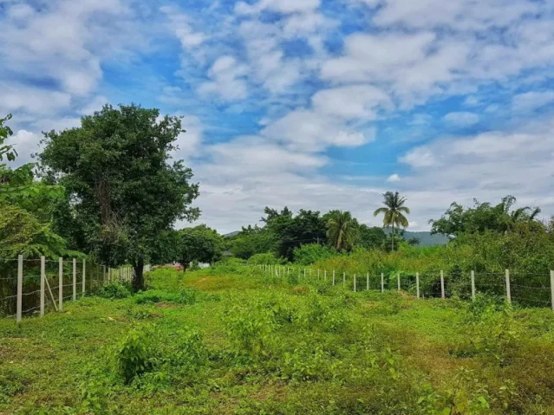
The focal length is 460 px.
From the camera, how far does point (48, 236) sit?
1079 centimetres

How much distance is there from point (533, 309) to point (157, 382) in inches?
346

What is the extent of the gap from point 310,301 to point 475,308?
3.56 meters

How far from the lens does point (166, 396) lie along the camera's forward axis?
4727 mm

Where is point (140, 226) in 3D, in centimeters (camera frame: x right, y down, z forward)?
(-542, 78, 1851)

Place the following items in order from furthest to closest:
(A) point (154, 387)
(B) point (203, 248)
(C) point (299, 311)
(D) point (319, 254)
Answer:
1. (B) point (203, 248)
2. (D) point (319, 254)
3. (C) point (299, 311)
4. (A) point (154, 387)

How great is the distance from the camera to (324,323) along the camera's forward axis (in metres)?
8.32

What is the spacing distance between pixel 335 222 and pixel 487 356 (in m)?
45.5

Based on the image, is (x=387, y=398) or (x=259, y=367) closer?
(x=387, y=398)

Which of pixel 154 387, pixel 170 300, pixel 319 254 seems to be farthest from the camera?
pixel 319 254

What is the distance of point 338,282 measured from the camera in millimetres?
22984

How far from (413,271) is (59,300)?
12.8 m

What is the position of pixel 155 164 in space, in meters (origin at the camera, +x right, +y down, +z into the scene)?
(-5.01, -1.78, 19.25)

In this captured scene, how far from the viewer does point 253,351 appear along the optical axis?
6056 mm

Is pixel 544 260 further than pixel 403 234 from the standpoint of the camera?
No

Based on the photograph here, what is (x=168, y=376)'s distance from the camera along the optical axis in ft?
17.4

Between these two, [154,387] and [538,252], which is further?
[538,252]

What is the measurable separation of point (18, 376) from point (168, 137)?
1513 cm

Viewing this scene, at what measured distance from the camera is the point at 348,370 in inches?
209

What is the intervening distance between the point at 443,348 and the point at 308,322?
8.46 feet

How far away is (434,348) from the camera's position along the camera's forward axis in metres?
6.81

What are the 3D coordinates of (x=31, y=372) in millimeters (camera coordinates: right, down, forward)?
(-3013, 2031, 5701)

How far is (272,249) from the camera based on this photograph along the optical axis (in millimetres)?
59649
